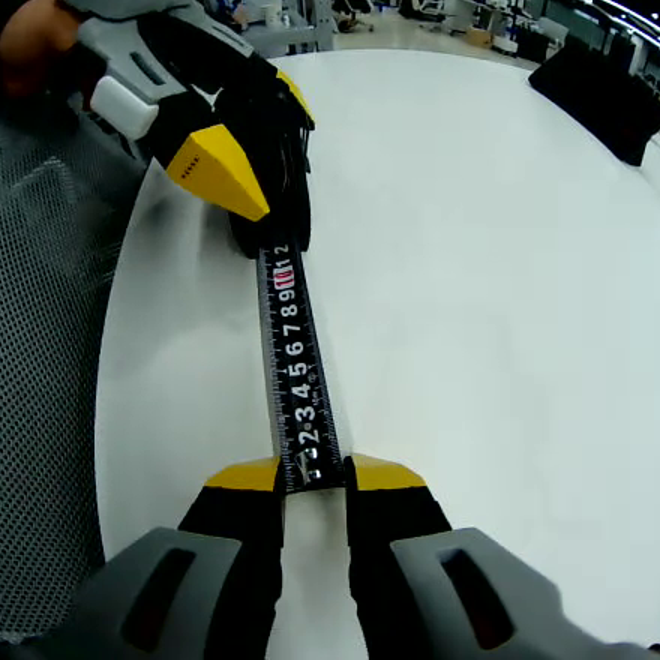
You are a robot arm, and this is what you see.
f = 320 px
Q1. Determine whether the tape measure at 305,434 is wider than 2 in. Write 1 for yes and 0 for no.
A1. 0

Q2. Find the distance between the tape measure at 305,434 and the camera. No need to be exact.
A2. 0.12 m

